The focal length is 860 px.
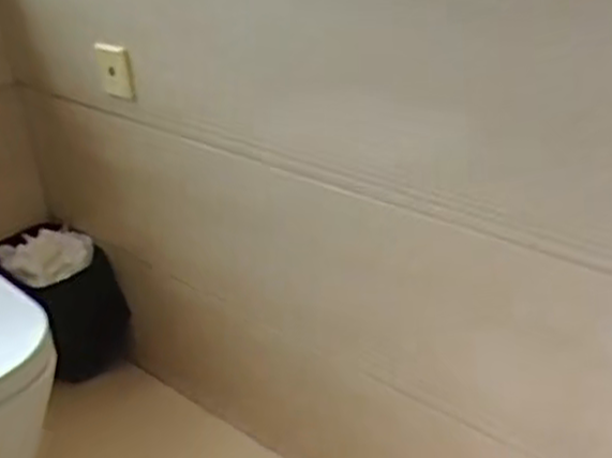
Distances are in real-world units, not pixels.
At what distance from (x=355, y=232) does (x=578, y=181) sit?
1.085ft

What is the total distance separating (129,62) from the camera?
1.414m

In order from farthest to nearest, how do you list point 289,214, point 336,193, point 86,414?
point 86,414
point 289,214
point 336,193

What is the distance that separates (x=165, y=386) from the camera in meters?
1.739

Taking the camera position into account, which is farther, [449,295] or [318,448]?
[318,448]

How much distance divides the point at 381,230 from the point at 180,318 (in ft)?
2.087

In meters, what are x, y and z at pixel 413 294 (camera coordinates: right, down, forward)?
(0.134, 0.082, 1.072)

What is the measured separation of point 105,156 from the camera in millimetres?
1530

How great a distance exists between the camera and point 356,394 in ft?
4.042

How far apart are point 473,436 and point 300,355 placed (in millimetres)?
444

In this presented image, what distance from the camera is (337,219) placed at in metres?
1.150

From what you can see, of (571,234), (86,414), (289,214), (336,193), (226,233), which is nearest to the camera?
(571,234)

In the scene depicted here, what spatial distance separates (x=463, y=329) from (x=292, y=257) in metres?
0.397

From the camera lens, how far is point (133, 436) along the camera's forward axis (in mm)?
1568

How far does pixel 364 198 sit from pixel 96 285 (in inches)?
30.44

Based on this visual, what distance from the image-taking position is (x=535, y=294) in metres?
1.001

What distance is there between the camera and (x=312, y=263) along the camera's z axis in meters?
1.328

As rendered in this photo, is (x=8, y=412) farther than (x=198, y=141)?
No

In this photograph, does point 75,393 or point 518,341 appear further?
point 75,393

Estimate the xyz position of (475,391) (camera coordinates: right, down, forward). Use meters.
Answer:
(0.220, 0.211, 1.114)

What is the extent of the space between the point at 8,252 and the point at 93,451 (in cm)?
46.7

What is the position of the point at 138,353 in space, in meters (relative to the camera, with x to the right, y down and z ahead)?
(-0.337, 0.252, 1.742)

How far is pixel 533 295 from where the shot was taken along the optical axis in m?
1.002
